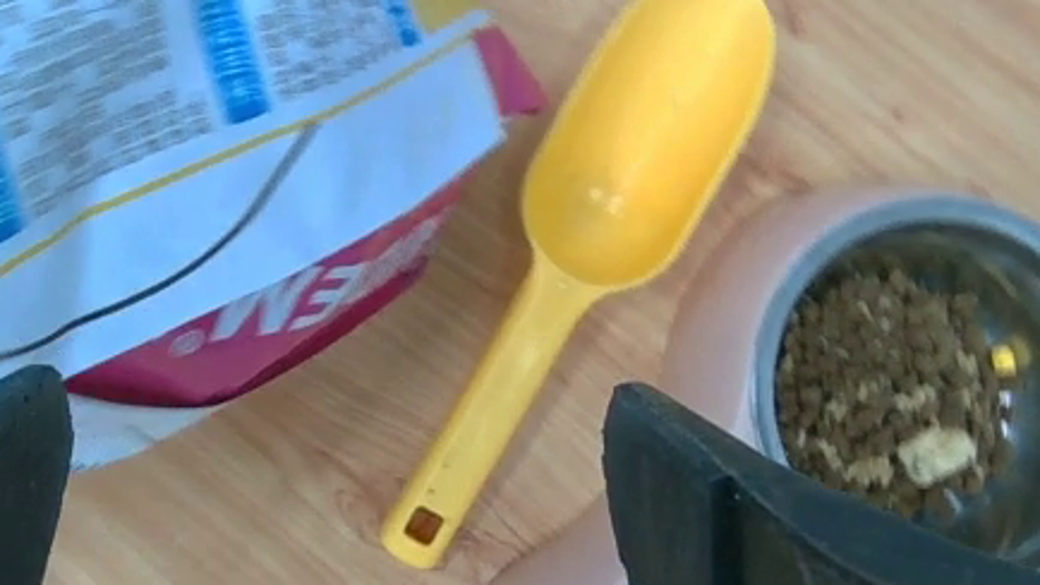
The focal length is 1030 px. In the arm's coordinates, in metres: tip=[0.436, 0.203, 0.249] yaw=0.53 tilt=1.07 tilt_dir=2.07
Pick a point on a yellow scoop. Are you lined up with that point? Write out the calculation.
Yellow scoop: at (662, 104)
Going straight down, the gripper lands at: (325, 443)
Gap right in the picture ≈ 0.112 m
Gap up in the picture ≈ 0.110 m
Picture right, in the arm's axes = (cos(yaw), sin(yaw)) = (cos(0.53), sin(0.53)) = (0.863, 0.506)
Picture up, in the arm's axes = (-sin(yaw), cos(yaw)) = (-0.506, 0.863)
Move = gap right × picture right + gap up × picture up = 0.112 × (0.863, 0.506) + 0.110 × (-0.506, 0.863) = (0.041, 0.152) m
Target = tip + move = (0.436, 0.203) + (0.041, 0.152) = (0.477, 0.355) m
Length of the move = √(0.041² + 0.152²) = 0.157 m
Lined up (within 0.02 m)? 0.157 ≥ 0.02, so no
